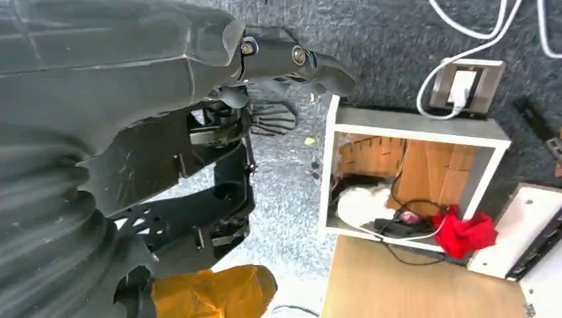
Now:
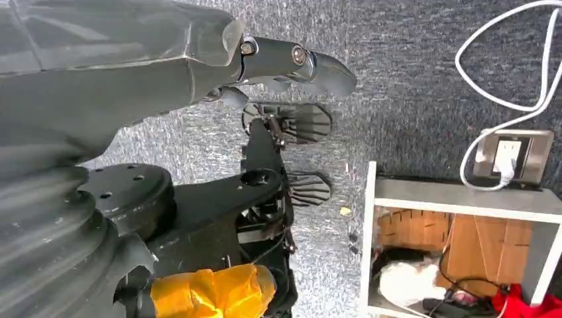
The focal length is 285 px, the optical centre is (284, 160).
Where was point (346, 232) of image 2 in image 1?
[310, 161]
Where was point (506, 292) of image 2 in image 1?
[445, 211]
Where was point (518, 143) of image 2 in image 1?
[473, 73]
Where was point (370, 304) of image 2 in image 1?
[328, 225]
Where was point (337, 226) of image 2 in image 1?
[301, 156]
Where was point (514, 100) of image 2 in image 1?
[475, 28]
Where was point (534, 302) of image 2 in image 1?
[465, 218]
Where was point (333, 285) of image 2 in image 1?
[296, 213]
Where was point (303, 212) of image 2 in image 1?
[269, 143]
